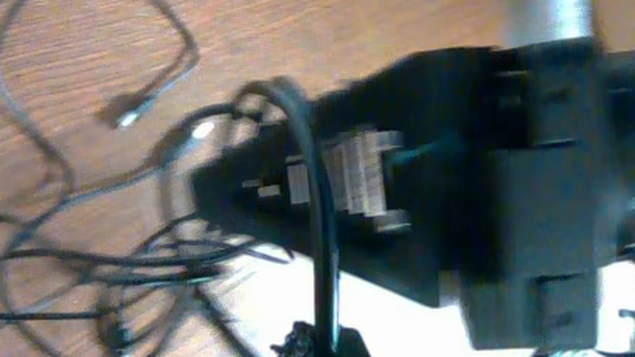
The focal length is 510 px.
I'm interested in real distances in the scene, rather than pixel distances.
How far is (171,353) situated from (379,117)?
12.38 inches

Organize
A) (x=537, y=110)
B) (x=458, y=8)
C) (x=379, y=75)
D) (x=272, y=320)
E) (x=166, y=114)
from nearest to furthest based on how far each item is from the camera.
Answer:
1. (x=537, y=110)
2. (x=379, y=75)
3. (x=166, y=114)
4. (x=272, y=320)
5. (x=458, y=8)

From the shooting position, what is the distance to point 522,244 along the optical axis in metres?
0.10

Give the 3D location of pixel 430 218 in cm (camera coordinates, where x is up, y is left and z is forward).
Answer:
(-1.0, -2.8, 12.2)

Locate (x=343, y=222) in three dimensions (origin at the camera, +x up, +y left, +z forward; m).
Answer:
(-0.012, -0.007, 0.138)

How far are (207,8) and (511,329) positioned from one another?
0.37 metres

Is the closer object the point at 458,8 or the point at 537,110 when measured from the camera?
the point at 537,110

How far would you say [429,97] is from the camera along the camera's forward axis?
119 millimetres

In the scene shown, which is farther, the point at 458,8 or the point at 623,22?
the point at 623,22

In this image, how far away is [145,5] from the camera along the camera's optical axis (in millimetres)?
384

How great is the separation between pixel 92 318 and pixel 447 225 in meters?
0.31

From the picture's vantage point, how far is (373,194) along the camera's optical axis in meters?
0.13

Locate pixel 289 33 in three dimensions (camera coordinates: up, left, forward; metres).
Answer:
(0.131, 0.025, 0.457)

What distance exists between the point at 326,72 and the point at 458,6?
0.23m

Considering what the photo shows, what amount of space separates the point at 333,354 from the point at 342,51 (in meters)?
0.44

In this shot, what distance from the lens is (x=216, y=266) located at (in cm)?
40.3

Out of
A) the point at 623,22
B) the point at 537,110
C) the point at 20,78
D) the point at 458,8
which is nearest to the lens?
the point at 537,110

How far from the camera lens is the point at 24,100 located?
33.5 cm

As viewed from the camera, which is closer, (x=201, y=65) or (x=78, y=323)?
(x=78, y=323)

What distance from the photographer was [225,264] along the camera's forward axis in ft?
1.34

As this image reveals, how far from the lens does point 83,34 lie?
359 mm

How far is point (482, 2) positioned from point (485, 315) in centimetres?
59.6

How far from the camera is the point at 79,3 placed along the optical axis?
1.177 ft
